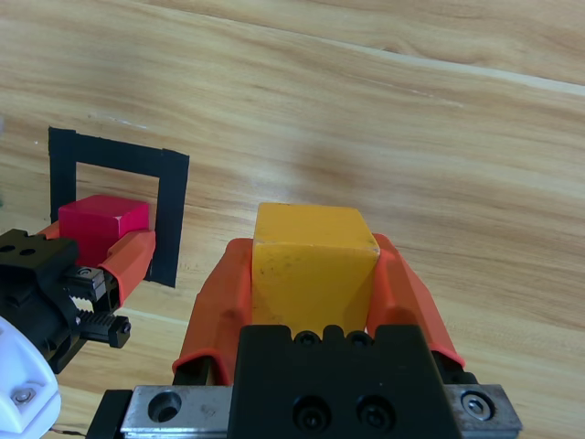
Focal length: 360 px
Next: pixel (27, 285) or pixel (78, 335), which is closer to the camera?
pixel (27, 285)
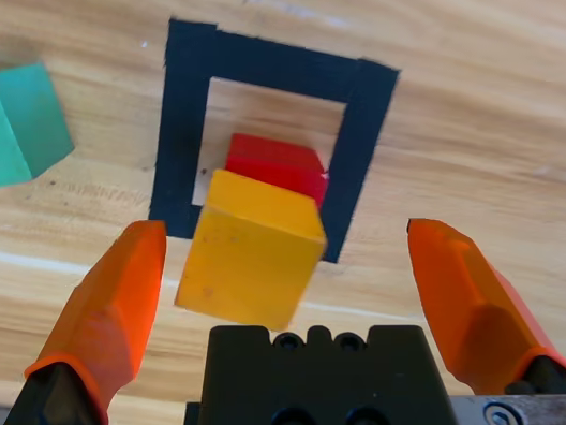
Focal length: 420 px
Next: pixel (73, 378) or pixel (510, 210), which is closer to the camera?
pixel (73, 378)
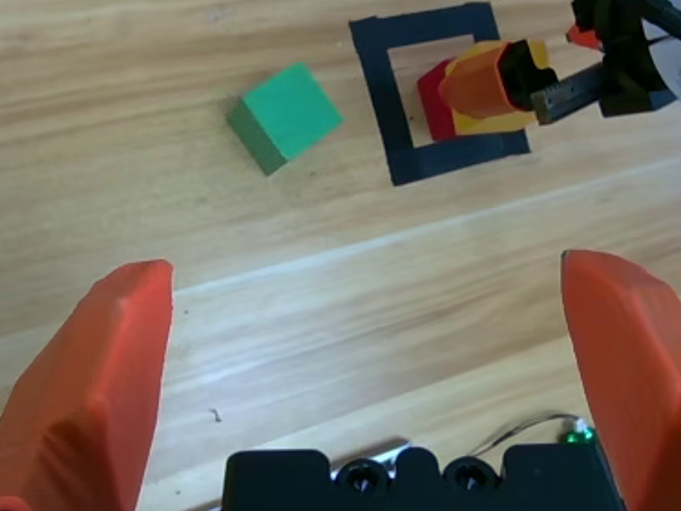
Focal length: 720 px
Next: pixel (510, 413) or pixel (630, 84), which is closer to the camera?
pixel (630, 84)
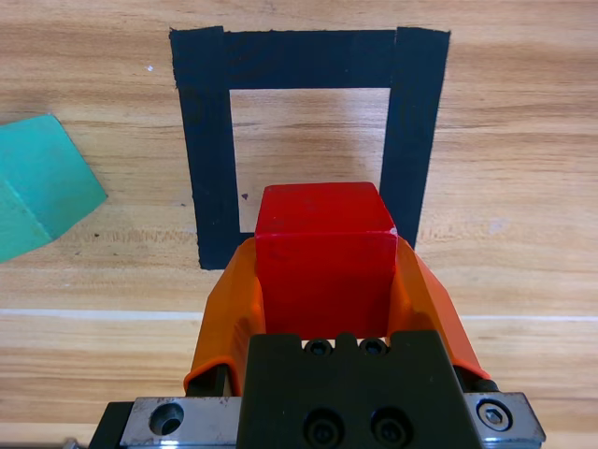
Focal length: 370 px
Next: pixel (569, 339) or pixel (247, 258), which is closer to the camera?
pixel (247, 258)
